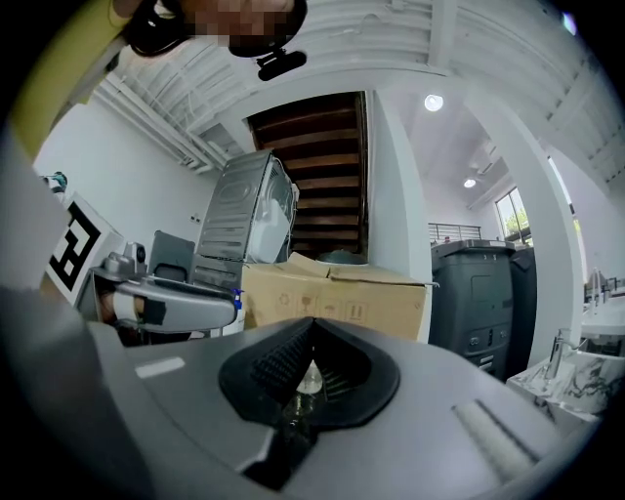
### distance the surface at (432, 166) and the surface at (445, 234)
Best guess: 2826 millimeters.

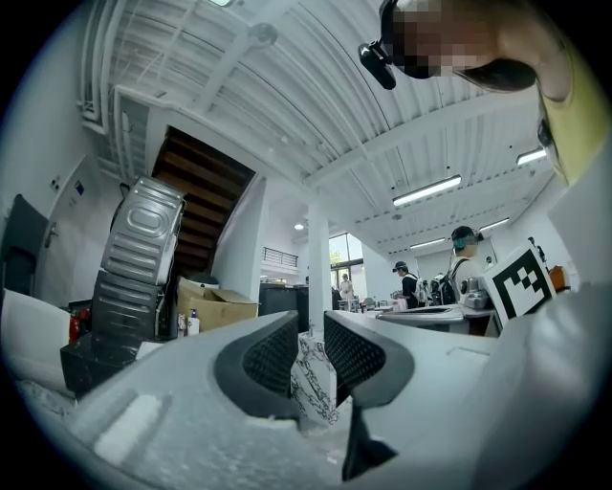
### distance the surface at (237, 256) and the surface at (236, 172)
Best guess: 1141 millimeters.

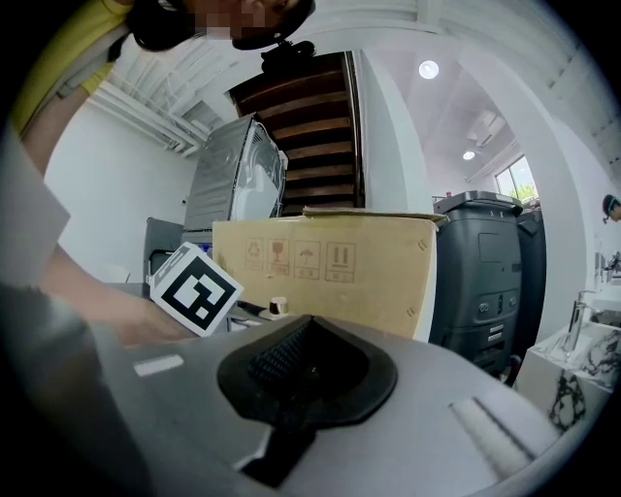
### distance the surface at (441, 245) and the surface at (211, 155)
Best guess: 1500 millimeters.

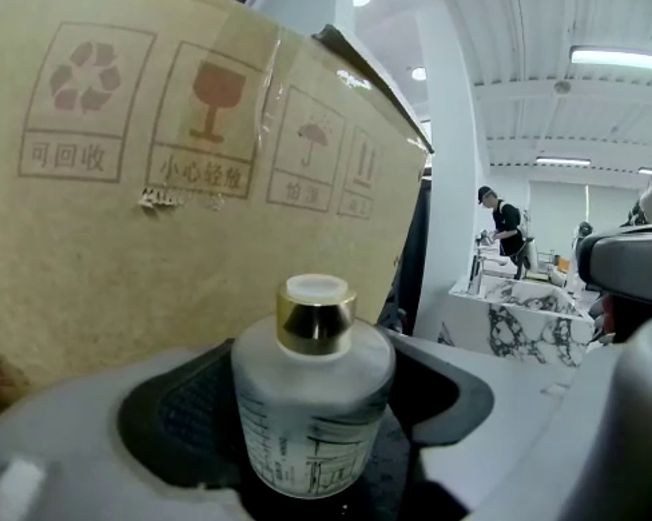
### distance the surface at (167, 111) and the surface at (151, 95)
Best guess: 10 millimeters.

